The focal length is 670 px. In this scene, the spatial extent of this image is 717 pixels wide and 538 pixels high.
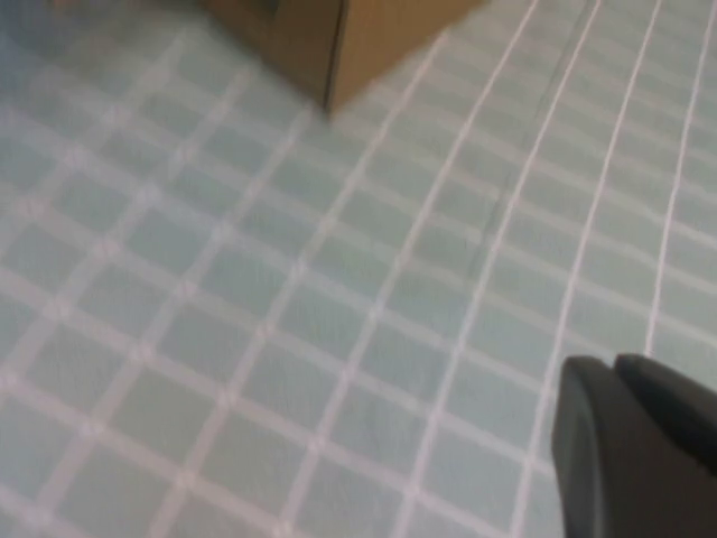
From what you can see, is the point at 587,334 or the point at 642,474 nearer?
the point at 642,474

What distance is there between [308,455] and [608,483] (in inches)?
9.79

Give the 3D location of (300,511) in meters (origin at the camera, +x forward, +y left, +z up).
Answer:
(0.297, 0.021, -0.103)

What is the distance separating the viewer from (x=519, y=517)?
11.99 inches

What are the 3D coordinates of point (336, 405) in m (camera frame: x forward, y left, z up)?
(0.328, 0.006, -0.062)

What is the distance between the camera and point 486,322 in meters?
0.367

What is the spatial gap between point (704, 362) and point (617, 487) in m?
0.334

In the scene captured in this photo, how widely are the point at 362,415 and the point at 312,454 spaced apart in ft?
0.103

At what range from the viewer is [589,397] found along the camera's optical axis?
0.098 meters

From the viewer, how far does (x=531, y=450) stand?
1.067 feet

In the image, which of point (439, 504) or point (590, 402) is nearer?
point (590, 402)

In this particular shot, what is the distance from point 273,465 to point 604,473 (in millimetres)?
246

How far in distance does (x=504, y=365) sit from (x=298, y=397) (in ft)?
0.355

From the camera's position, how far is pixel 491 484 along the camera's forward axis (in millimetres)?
313

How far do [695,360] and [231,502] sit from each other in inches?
9.95

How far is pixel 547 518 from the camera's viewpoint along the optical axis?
306 millimetres

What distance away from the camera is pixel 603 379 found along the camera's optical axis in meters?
0.103

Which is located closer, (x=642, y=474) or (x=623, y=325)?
(x=642, y=474)

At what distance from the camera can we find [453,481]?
1.022ft

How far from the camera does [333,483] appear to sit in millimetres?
306

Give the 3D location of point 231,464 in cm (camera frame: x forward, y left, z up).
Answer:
(30.6, 5.3, -8.5)
